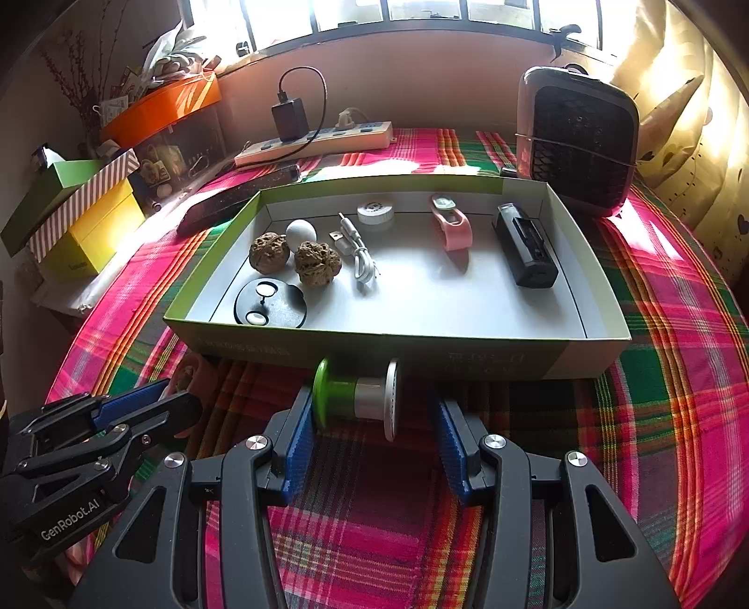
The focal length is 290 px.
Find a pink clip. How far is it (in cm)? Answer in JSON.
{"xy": [452, 225], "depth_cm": 17.2}
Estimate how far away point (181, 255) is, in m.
0.249
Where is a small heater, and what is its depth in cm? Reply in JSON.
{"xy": [581, 141], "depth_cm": 15.7}
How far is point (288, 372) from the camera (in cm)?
14.5
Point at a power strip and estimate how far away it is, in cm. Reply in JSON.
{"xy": [319, 141], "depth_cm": 35.6}
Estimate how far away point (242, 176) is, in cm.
37.8
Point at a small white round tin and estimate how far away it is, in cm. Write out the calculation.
Position in the image: (375, 212)
Endpoints: (358, 218), (393, 209)
Size in pixels = sqrt((393 - 358)**2 + (218 - 209)**2) = 36 px
Actual size ~ 2.6 cm
Depth = focal length * actual size / size in pixels = 290 * 2.6 / 36 = 20.9 cm
